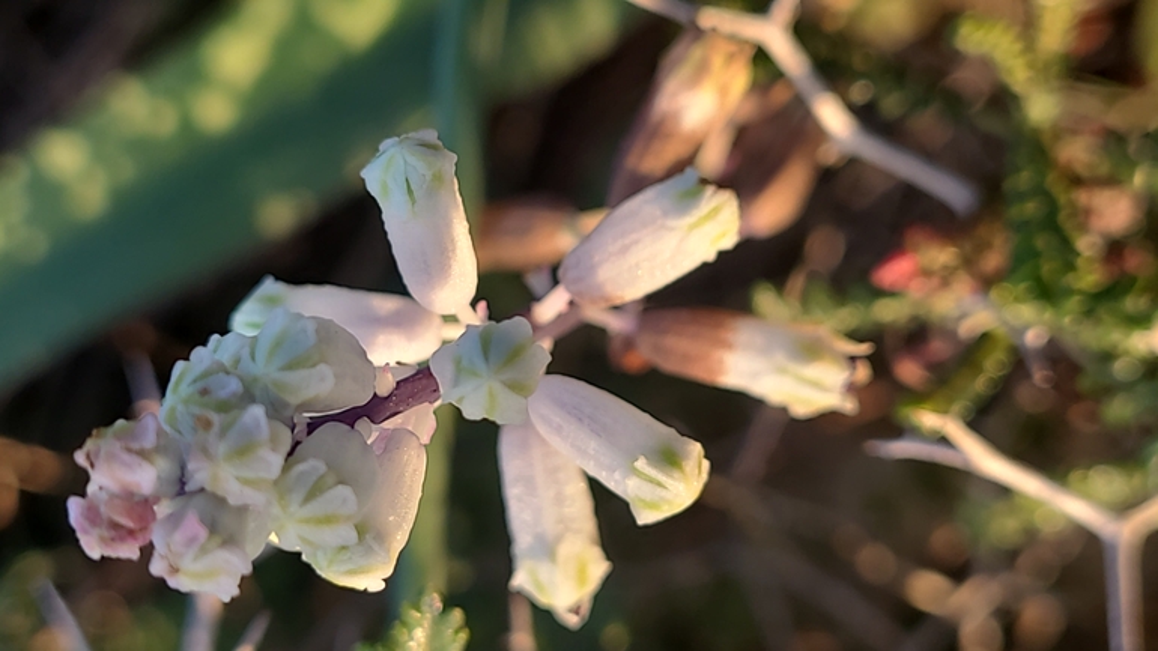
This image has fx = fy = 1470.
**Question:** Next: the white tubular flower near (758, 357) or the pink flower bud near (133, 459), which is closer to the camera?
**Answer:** the pink flower bud

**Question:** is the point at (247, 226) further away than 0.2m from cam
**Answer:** nope

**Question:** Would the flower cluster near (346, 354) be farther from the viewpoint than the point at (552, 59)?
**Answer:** nope

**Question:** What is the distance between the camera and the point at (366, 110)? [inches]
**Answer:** 4.5in

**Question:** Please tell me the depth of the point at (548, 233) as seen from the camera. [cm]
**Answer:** 10.4cm

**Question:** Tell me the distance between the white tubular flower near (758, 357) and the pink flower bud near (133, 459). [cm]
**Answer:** 4.1cm

